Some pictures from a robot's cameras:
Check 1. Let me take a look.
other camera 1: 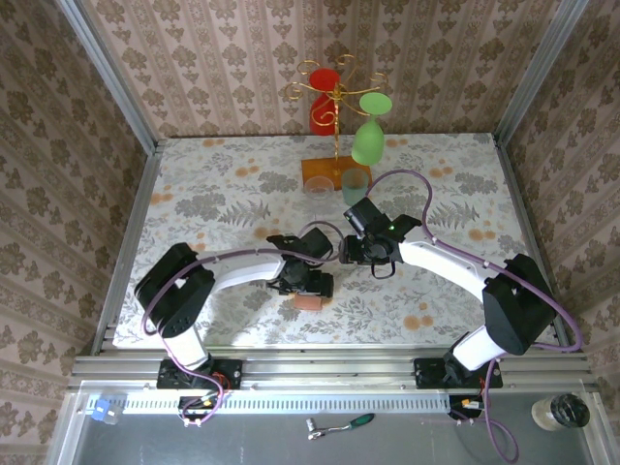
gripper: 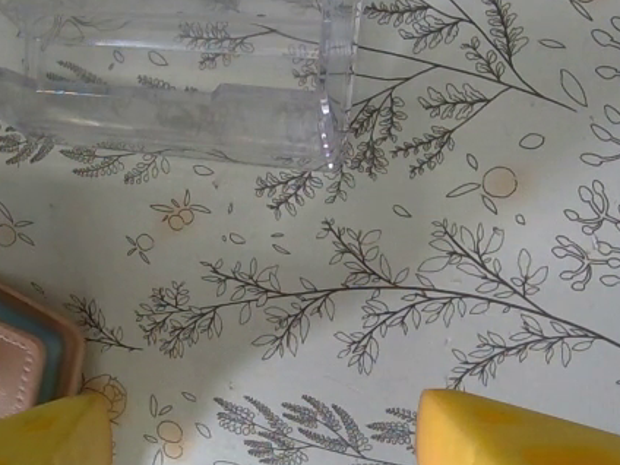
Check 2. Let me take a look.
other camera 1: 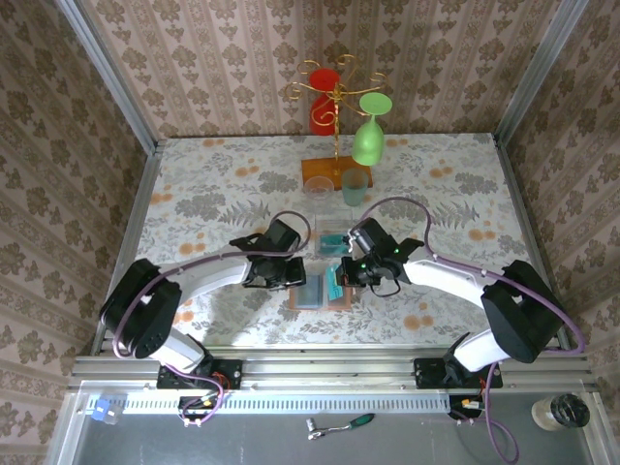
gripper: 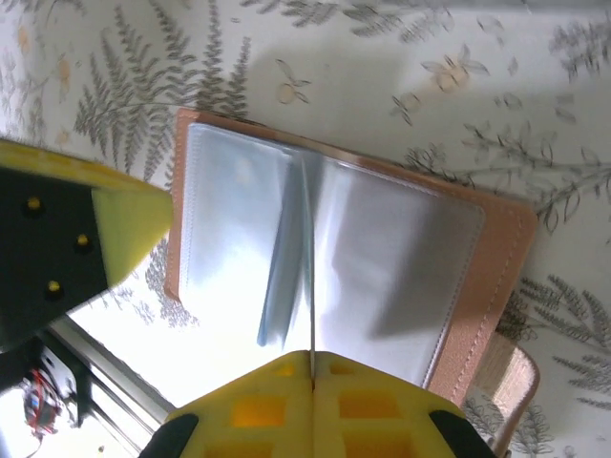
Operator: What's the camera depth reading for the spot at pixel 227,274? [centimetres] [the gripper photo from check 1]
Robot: Roughly 17.9cm.
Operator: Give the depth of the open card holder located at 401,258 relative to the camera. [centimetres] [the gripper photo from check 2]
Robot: Roughly 12.9cm.
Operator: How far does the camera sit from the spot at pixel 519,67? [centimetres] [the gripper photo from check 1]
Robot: Roughly 15.9cm.
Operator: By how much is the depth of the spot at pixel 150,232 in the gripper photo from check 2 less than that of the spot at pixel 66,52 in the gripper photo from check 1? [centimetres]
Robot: 3.3cm.
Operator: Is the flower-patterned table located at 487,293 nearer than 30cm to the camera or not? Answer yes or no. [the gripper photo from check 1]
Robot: Yes.
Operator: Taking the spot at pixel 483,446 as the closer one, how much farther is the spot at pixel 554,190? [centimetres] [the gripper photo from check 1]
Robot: Roughly 8.9cm.
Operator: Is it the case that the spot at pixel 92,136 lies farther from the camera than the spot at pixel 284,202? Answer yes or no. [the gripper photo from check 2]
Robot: Yes.
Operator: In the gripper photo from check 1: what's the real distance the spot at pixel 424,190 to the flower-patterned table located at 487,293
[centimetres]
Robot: Roughly 3.4cm.
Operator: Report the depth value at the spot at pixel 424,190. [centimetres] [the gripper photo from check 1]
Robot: Roughly 16.7cm.
